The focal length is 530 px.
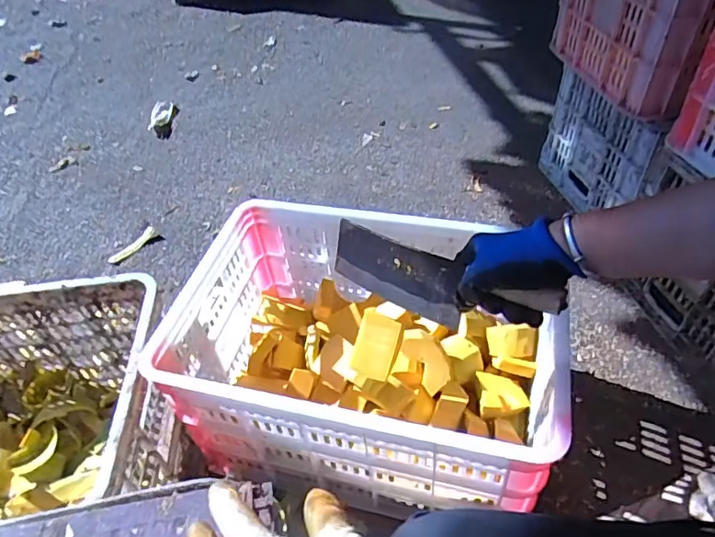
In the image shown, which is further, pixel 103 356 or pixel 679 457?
pixel 103 356

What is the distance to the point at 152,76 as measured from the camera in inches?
73.06

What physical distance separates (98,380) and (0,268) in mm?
553

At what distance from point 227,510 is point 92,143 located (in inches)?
60.83

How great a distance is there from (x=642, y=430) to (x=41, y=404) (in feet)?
3.23

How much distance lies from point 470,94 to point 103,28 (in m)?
1.62

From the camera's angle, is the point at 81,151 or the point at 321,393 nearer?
the point at 321,393

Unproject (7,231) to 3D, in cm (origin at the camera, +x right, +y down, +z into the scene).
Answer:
(-90.9, -9.7, 136.5)

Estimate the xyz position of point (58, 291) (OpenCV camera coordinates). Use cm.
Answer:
(-44.7, 3.5, 78.5)

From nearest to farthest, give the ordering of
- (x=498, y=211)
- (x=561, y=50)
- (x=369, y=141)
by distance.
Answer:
(x=561, y=50) < (x=498, y=211) < (x=369, y=141)

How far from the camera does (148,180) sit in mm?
1452

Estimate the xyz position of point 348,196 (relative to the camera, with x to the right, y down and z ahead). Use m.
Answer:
(-0.022, -0.179, 1.305)

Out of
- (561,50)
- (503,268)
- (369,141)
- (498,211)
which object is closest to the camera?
(503,268)

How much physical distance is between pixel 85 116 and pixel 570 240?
171.5cm

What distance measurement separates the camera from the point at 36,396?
0.89 m

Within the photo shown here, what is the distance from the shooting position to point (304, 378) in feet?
2.75

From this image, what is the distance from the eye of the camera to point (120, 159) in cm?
152.8

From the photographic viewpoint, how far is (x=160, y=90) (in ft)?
5.85

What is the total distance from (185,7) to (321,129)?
1182 millimetres

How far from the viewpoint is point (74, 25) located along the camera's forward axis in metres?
2.22

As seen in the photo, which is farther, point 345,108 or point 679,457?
point 345,108

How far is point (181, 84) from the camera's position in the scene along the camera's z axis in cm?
178.6

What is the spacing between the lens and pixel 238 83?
175.2 cm
